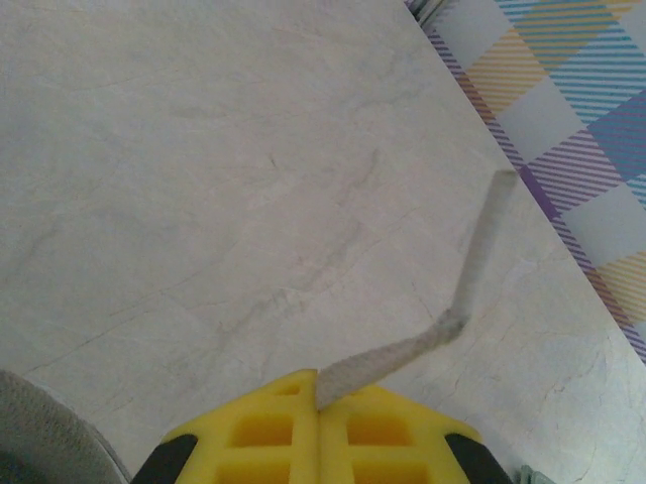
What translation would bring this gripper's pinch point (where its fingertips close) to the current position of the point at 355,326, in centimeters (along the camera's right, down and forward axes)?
(2.7, 2.5, 19.3)

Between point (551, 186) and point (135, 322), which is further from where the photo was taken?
point (551, 186)

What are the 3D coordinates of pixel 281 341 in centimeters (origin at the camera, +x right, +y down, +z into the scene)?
(-2.3, 6.2, 25.2)

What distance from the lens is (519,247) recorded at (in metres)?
0.447

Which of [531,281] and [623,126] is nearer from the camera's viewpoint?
[531,281]

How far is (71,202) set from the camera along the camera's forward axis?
223 millimetres

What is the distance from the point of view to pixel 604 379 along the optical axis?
419 millimetres

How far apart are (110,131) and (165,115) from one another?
41mm

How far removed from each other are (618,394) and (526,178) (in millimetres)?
311

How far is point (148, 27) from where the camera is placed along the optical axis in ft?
1.009

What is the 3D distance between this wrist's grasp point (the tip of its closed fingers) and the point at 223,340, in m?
0.153

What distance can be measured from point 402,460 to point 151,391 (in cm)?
17.9

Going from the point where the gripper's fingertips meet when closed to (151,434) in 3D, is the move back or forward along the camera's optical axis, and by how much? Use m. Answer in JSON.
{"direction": "forward", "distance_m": 0.102}

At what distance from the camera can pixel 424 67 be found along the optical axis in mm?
520

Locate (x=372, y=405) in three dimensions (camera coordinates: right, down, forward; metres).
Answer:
(0.010, 0.030, 0.074)

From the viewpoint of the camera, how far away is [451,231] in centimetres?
39.5

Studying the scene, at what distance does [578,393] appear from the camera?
38.6 cm

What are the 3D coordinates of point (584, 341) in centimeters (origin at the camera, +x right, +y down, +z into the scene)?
(29.6, 10.8, 43.3)

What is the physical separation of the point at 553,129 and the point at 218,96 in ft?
1.554

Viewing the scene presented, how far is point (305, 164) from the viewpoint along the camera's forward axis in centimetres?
33.1

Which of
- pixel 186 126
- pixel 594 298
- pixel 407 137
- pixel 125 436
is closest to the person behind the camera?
pixel 125 436

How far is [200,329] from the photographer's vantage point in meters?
0.229

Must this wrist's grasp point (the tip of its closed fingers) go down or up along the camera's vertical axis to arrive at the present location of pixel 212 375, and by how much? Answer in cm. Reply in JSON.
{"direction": "down", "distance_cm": 3.9}

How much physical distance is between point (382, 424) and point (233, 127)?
276 millimetres

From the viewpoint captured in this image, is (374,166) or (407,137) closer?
(374,166)

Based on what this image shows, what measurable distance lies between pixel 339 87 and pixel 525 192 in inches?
11.30

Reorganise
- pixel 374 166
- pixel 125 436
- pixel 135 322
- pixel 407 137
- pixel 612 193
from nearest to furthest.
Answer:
1. pixel 125 436
2. pixel 135 322
3. pixel 374 166
4. pixel 407 137
5. pixel 612 193
